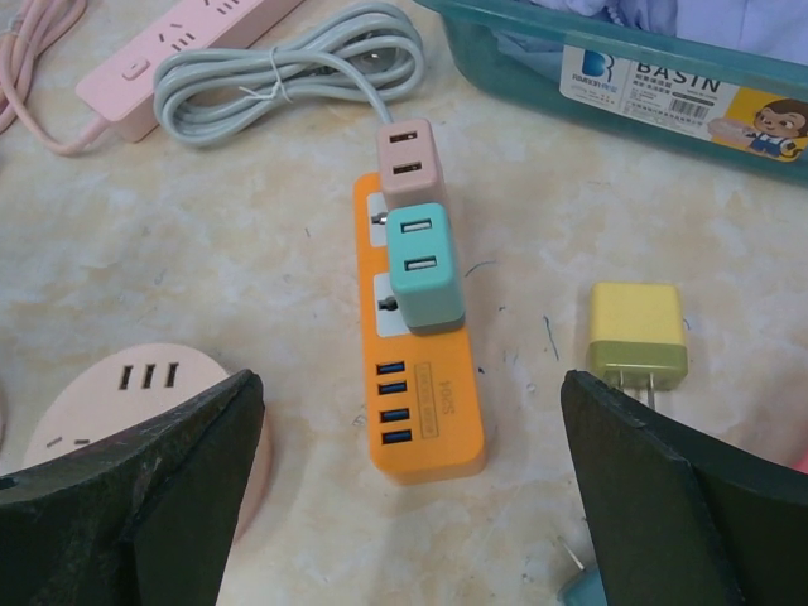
Please provide the x, y, z coordinates, in centimeters, of the orange power strip in a frame centered at the closed fingertips of the gripper and aligned with the camera (x forward, y right, z up). Answer: (8.3, 0.1, -2.7)
